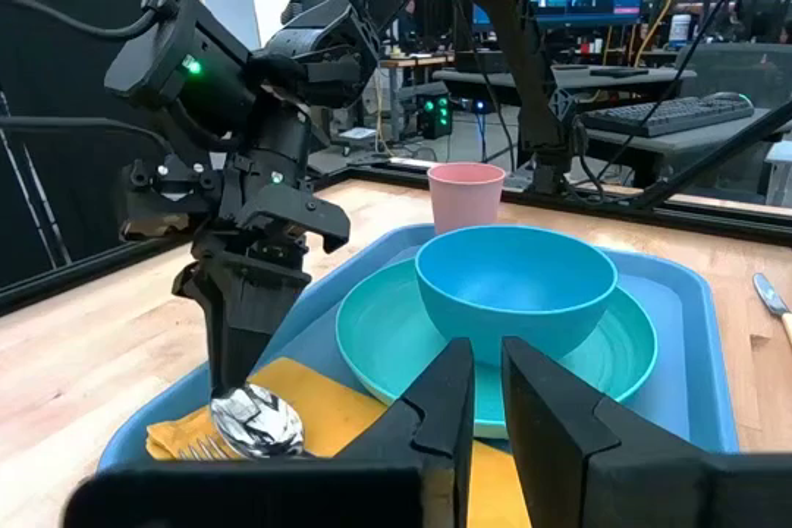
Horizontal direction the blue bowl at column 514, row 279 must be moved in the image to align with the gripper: left.
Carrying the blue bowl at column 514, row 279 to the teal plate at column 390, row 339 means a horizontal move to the left in the frame.
